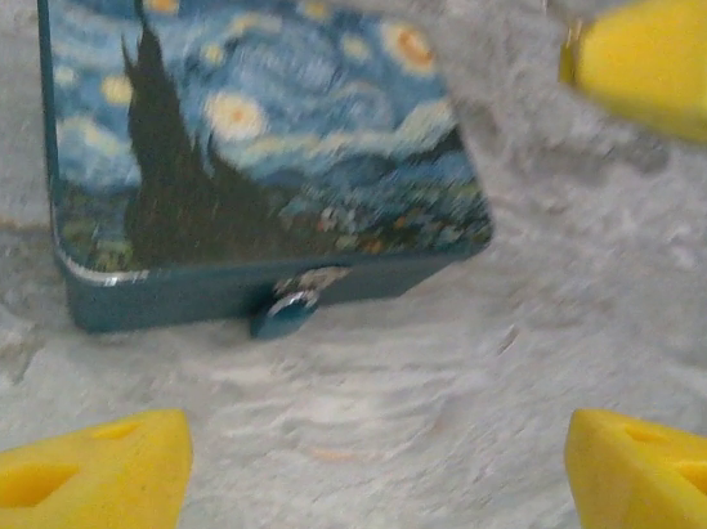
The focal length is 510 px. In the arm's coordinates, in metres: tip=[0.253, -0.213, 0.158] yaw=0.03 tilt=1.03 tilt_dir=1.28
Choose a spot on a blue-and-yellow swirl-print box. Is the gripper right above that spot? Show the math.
Blue-and-yellow swirl-print box: at (262, 131)
Spot straight below the gripper: (214, 483)
Gap right in the image ~ -0.016 m (as if seen from straight overhead; perspective puts the point's pixel right of the landing spot)
Gap up in the image ~ 0.117 m
Image right, in the arm's axes = (cos(yaw), sin(yaw)) = (cos(0.03), sin(0.03)) = (1.000, 0.030)
Image up, in the arm's axes = (-sin(yaw), cos(yaw)) = (-0.030, 1.000)
Move = gap right * image right + gap up * image up = -0.016 * (1.000, 0.030) + 0.117 * (-0.030, 1.000) = (-0.020, 0.117) m
New position = tip + move = (0.253, -0.213) + (-0.020, 0.117) = (0.233, -0.096) m
Length of the move = sqrt((-0.020)**2 + 0.117**2) = 0.119 m
Lined up (within 0.02 m)? 0.119 >= 0.02, so no
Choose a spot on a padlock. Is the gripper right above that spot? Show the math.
Padlock: at (285, 312)
Spot straight below the gripper: (214, 483)
Gap right in the image ~ 0.014 m
Gap up in the image ~ 0.066 m
Image right, in the arm's axes = (cos(yaw), sin(yaw)) = (cos(0.03), sin(0.03)) = (1.000, 0.030)
Image up, in the arm's axes = (-sin(yaw), cos(yaw)) = (-0.030, 1.000)
Move = gap right * image right + gap up * image up = 0.014 * (1.000, 0.030) + 0.066 * (-0.030, 1.000) = (0.012, 0.066) m
New position = tip + move = (0.253, -0.213) + (0.012, 0.066) = (0.265, -0.147) m
Length of the move = sqrt(0.012**2 + 0.066**2) = 0.067 m
Lined up (within 0.02 m)? 0.067 >= 0.02, so no
